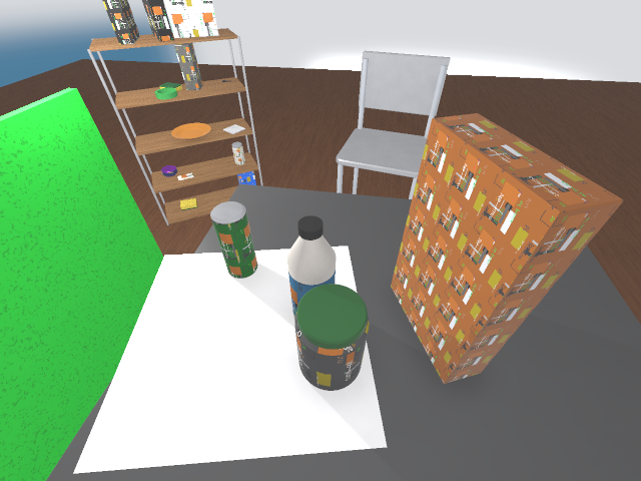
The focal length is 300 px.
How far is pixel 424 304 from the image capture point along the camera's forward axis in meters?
0.418

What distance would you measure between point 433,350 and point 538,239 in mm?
242

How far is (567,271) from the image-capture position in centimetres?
54.8

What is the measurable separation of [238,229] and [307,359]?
218 millimetres

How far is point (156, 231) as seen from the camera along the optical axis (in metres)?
1.819

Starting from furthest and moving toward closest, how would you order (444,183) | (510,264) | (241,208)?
(241,208), (444,183), (510,264)

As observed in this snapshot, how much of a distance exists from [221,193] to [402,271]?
184.8 centimetres

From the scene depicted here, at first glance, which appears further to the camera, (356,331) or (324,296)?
(324,296)

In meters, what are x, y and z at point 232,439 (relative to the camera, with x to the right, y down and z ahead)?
(-0.104, 0.235, 0.360)

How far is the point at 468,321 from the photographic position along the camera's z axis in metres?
0.328

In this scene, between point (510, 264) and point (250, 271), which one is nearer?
point (510, 264)

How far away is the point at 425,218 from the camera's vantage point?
376 mm

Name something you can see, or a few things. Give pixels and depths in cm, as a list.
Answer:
- jar (331,336): 32.2 cm
- bottle (309,260): 36.9 cm
- box (488,238): 27.7 cm
- can (234,238): 46.9 cm

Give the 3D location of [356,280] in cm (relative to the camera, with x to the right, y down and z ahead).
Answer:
(6.2, 7.0, 53.5)

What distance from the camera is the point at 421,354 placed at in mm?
435

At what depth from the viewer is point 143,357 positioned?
1.421 ft

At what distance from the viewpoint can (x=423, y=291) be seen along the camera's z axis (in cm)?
41.4

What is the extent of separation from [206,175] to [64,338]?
1281mm
